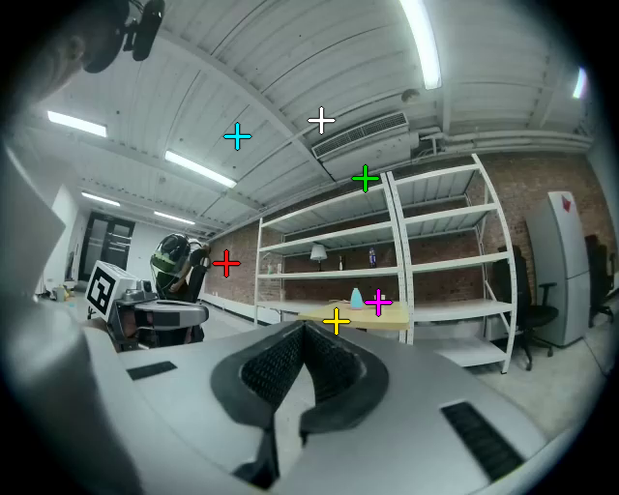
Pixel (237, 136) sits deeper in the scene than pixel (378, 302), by 85 cm.
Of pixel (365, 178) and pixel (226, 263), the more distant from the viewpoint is pixel (226, 263).
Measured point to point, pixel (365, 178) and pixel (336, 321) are 226 cm apart.
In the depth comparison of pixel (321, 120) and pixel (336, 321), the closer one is pixel (336, 321).
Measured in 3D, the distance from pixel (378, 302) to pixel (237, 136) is 257 cm.
